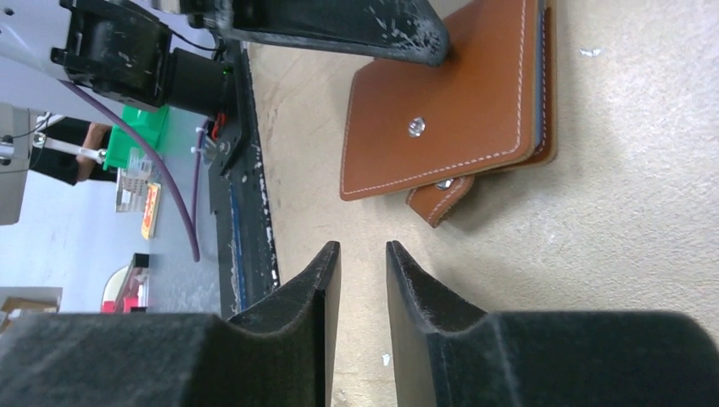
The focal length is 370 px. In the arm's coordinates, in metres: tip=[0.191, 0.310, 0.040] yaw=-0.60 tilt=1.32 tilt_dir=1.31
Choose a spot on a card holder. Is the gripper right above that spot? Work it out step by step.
Card holder: at (449, 102)
Spot straight below the gripper: (420, 254)
Offset right in the image ~ 0.040 m
Offset up in the image ~ 0.051 m
Image right, in the arm's axes = (cos(yaw), sin(yaw)) = (cos(-0.60), sin(-0.60)) = (0.825, -0.565)
Image up, in the arm's axes = (-sin(yaw), cos(yaw)) = (0.565, 0.825)
Move = offset right * image right + offset up * image up = 0.040 * (0.825, -0.565) + 0.051 * (0.565, 0.825) = (0.062, 0.019) m
New position = tip + move = (0.191, 0.310) + (0.062, 0.019) = (0.253, 0.329) m
Distance to move = sqrt(0.062**2 + 0.019**2) = 0.065 m
Lined up (within 0.02 m)? 0.065 >= 0.02, so no
